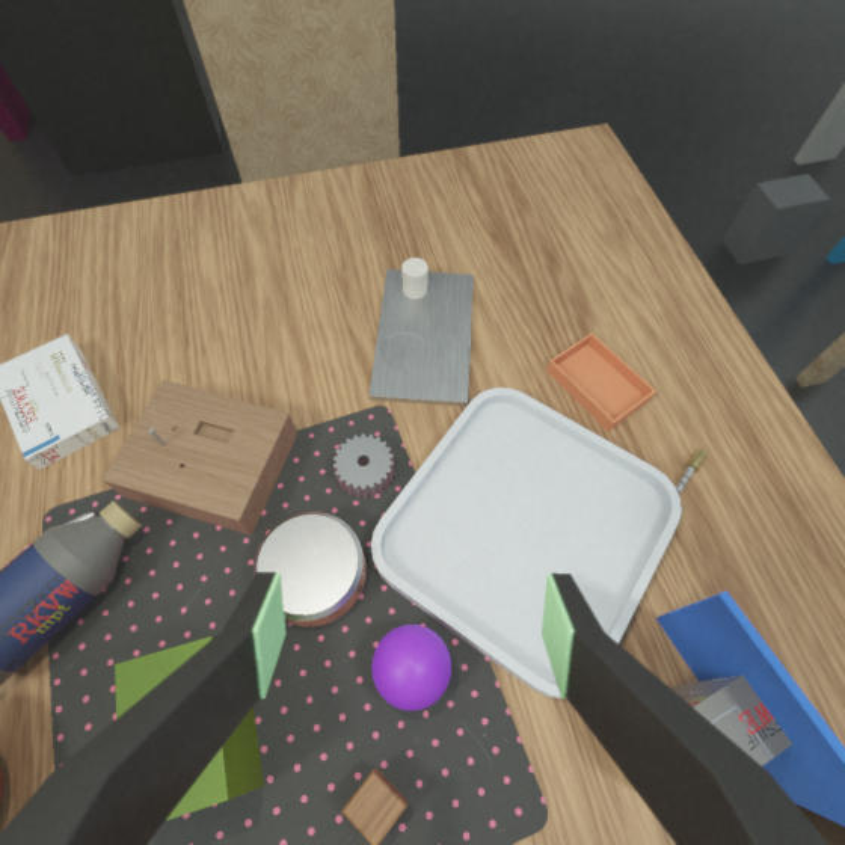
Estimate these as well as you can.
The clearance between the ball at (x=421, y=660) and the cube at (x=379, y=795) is 40 millimetres.
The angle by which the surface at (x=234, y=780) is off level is 90 degrees.
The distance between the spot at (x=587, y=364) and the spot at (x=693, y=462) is 136 millimetres.
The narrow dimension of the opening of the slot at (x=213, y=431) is 14 millimetres.
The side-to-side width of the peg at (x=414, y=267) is 26 millimetres.
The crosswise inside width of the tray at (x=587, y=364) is 53 millimetres.
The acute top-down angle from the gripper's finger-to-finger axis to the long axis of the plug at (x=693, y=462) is 51 degrees.
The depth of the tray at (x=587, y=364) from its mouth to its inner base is 15 millimetres.
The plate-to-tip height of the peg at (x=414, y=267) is 33 millimetres.
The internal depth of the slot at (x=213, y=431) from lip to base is 7 millimetres.
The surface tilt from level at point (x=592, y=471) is 0 degrees.
